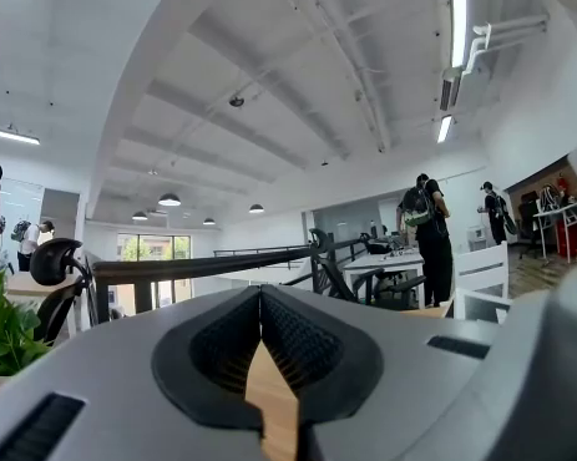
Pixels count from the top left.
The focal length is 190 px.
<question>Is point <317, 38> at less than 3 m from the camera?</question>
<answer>Yes.</answer>
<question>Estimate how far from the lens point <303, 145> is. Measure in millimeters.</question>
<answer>5028 mm.</answer>
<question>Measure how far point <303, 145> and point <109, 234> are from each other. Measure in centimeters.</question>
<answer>741.5 cm.</answer>
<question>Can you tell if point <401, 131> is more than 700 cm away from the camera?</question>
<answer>No.</answer>
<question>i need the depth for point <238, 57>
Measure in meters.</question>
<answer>1.881 m.</answer>
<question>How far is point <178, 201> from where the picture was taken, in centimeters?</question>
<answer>389.0 cm.</answer>
